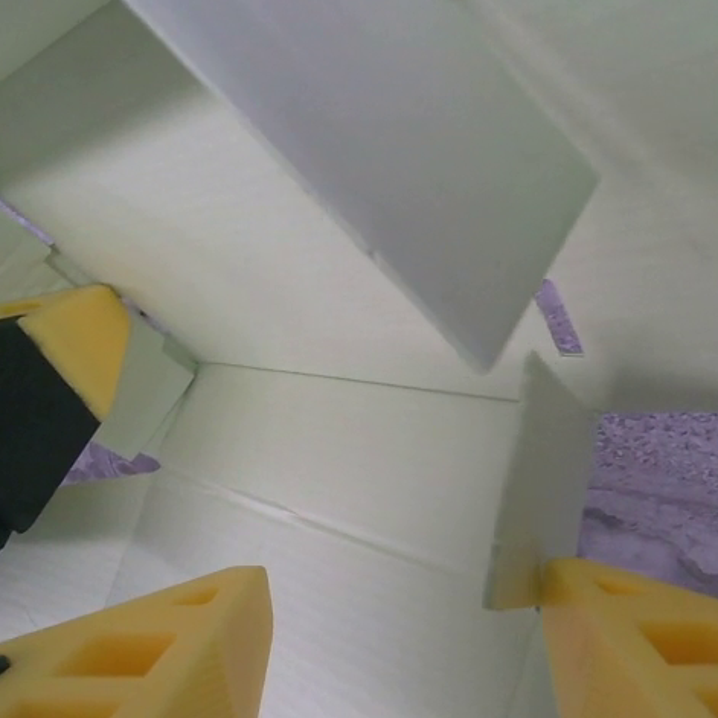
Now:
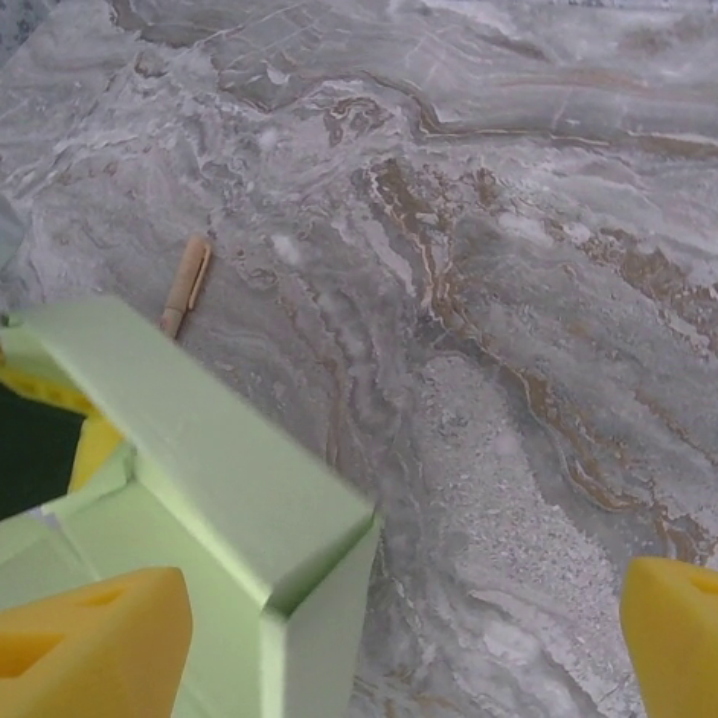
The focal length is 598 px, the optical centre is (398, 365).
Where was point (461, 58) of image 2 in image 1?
out of view
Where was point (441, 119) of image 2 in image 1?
out of view
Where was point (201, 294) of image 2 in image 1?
hidden
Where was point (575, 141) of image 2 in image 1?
out of view
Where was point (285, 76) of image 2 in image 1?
out of view
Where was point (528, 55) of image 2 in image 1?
out of view
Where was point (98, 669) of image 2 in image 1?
on the gripper
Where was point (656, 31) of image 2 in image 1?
out of view
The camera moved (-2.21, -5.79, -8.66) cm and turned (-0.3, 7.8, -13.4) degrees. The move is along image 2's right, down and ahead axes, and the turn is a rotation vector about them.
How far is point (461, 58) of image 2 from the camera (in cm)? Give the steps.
In image 1: out of view, so can't triangulate
Estimated depth ≈ 43.9 cm
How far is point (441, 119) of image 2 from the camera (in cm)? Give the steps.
In image 1: out of view, so can't triangulate
Estimated depth ≈ 41.7 cm
